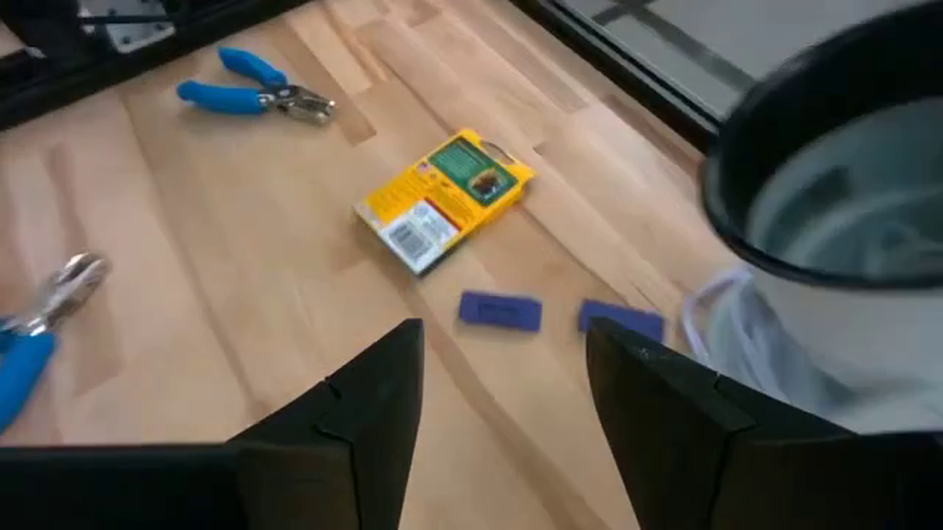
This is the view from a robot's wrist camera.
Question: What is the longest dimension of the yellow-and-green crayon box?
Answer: ~112 millimeters

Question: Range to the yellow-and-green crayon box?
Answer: ~337 millimeters

